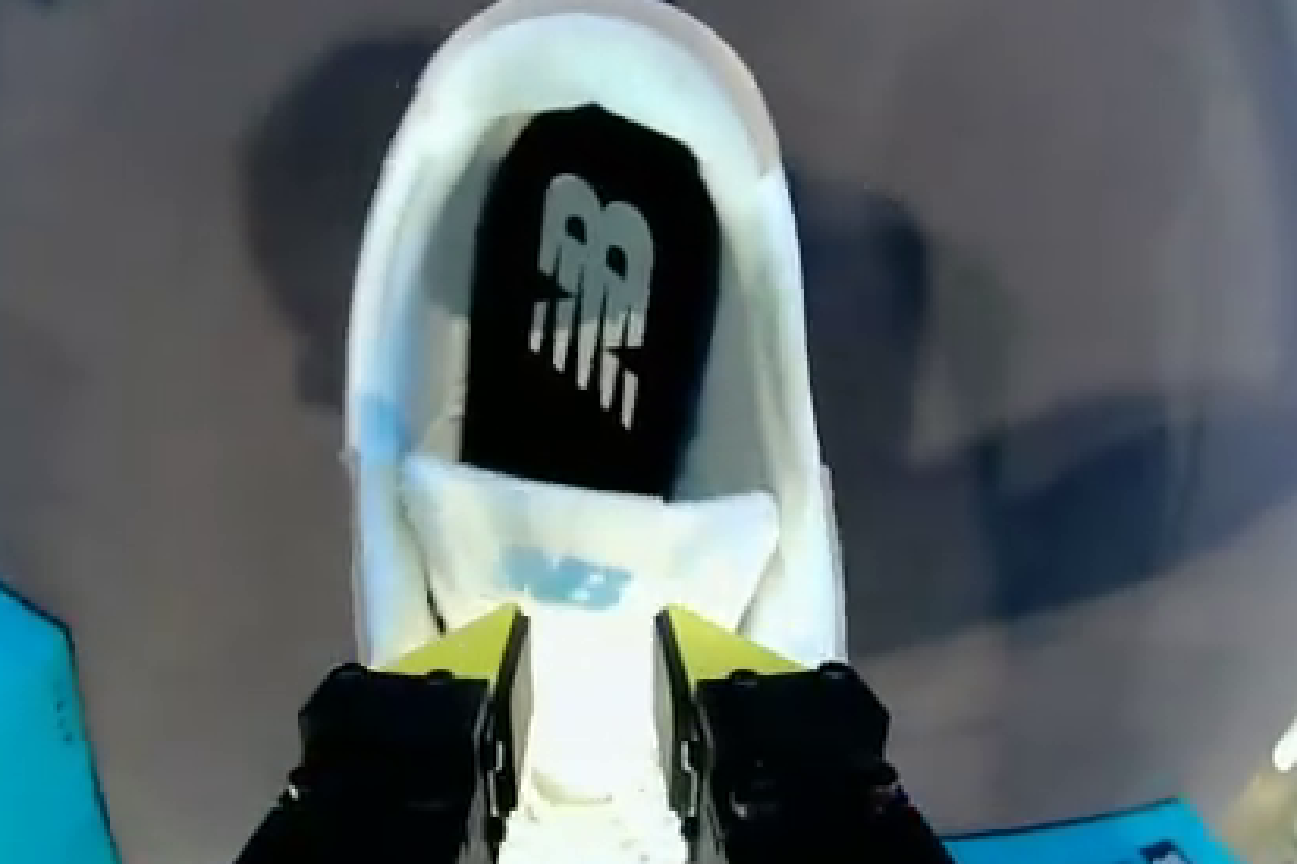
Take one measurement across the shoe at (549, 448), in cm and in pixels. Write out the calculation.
Physical size ≈ 8.8 cm
Edge pixels: (350, 463), (814, 430)
Apparent size = √((814 − 350)² + (463 − 430)²) = 465 px
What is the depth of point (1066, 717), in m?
0.247
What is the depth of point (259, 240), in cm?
19.5
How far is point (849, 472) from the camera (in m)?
0.215
